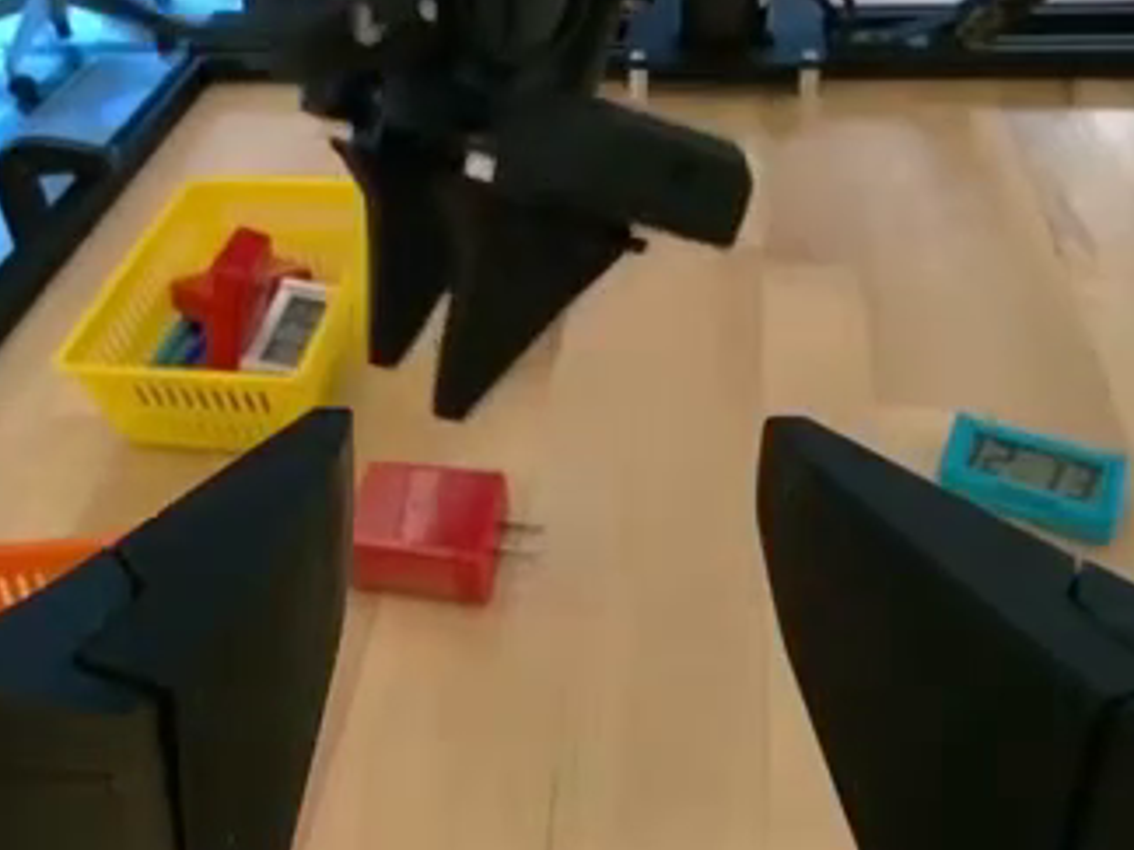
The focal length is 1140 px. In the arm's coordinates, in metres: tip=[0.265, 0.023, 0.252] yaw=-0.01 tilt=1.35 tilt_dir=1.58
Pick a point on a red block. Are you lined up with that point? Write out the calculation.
Red block: pixel (435, 536)
Going straight down, the gripper lands: below the picture
Gap right in the picture ~ -0.035 m
Gap up in the picture ~ 0.216 m
Picture right, in the arm's axes = (cos(yaw), sin(yaw)) = (cos(-0.01), sin(-0.01)) = (1.000, -0.010)
Picture up, in the arm's axes = (-sin(yaw), cos(yaw)) = (0.010, 1.000)
Move = gap right * picture right + gap up * picture up = -0.035 * (1.000, -0.010) + 0.216 * (0.010, 1.000) = (-0.033, 0.216) m
New position = tip + move = (0.265, 0.023) + (-0.033, 0.216) = (0.232, 0.239) m
Length of the move = sqrt((-0.033)**2 + 0.216**2) = 0.219 m
Lined up (within 0.02 m)? 0.219 >= 0.02, so no
